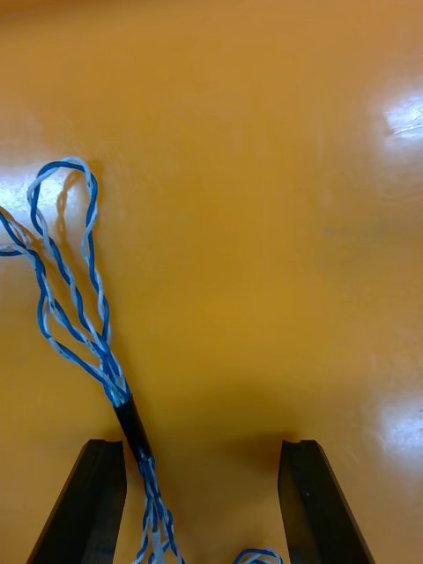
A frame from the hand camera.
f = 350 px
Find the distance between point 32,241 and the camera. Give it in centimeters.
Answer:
Approx. 8.9 cm
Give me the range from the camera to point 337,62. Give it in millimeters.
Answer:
Approx. 80 mm
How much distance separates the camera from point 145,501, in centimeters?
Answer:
Approx. 10.7 cm
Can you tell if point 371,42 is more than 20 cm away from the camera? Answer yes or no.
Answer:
No
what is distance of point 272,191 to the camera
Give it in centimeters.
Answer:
Approx. 8.6 cm
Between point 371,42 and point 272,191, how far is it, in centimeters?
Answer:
Approx. 3.9 cm
